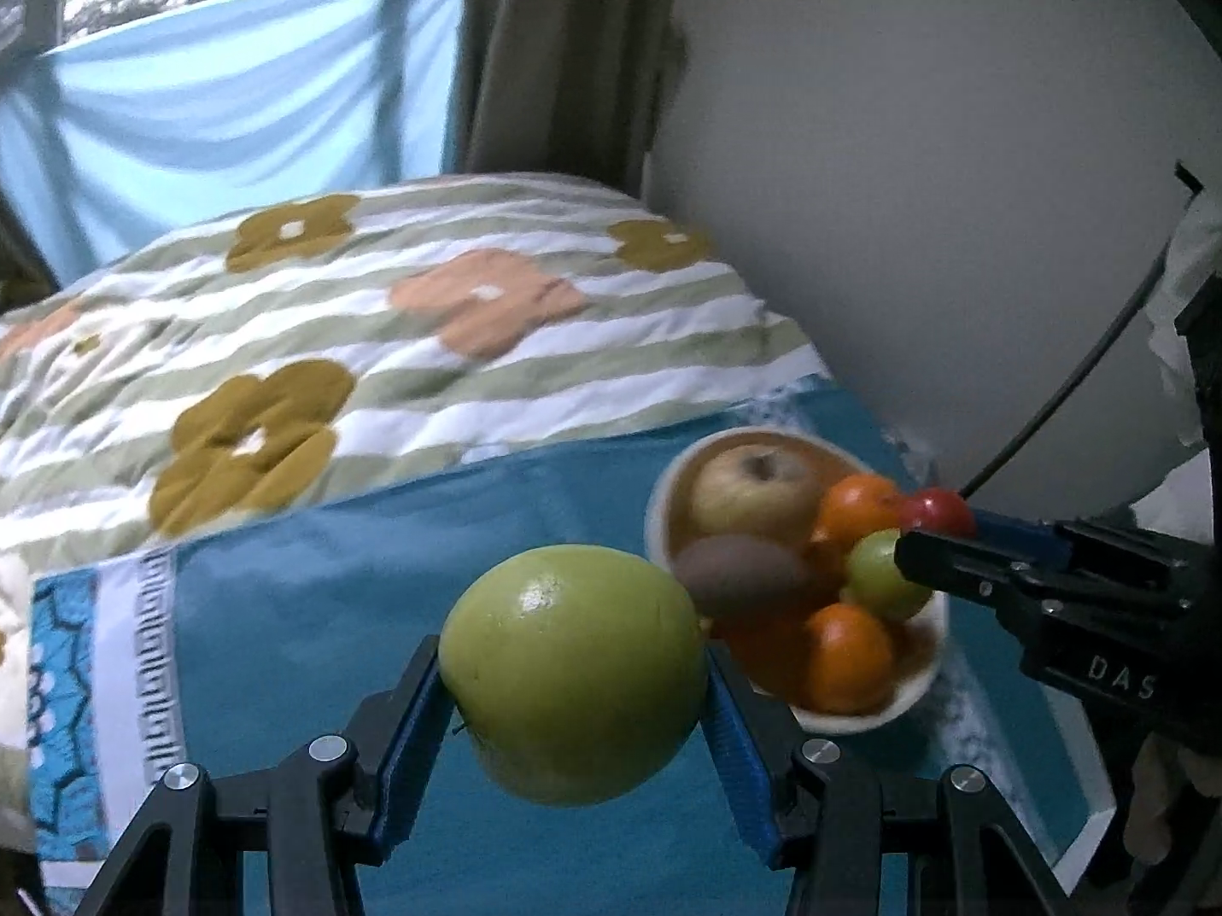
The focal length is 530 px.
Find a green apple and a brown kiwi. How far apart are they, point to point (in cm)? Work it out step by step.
Green apple: pixel (571, 668), depth: about 8.2 cm
Brown kiwi: pixel (742, 574), depth: about 22.1 cm
Gap in the image plane: about 7.3 cm
Depth gap = 22.1 - 8.2 = 13.9 cm
Total distance = sqrt(gap in the image plane^2 + depth gap^2) = sqrt(7.3^2 + 13.9^2) = 15.7 cm
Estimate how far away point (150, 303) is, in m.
0.644
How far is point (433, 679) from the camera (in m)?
0.093
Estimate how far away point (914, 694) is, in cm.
22.8
